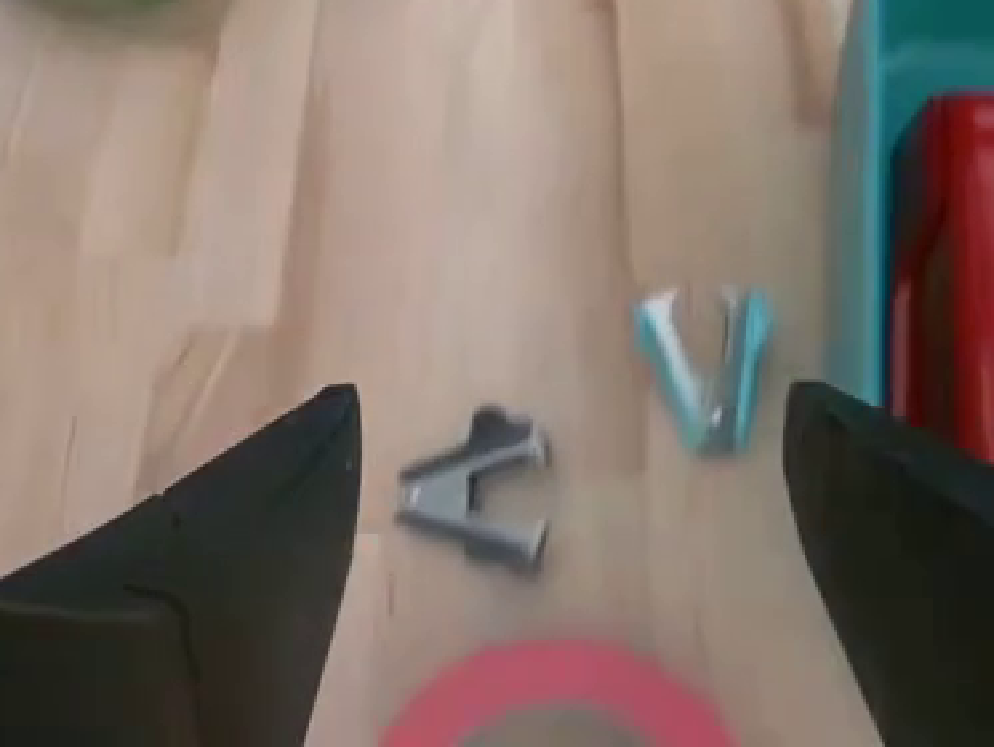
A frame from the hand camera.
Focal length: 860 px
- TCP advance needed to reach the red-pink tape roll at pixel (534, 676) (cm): 10.0
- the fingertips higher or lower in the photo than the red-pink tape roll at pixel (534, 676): higher
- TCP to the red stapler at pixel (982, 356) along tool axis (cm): 12.5
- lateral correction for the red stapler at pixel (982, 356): right
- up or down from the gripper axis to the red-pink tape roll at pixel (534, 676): down
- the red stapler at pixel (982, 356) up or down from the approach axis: down
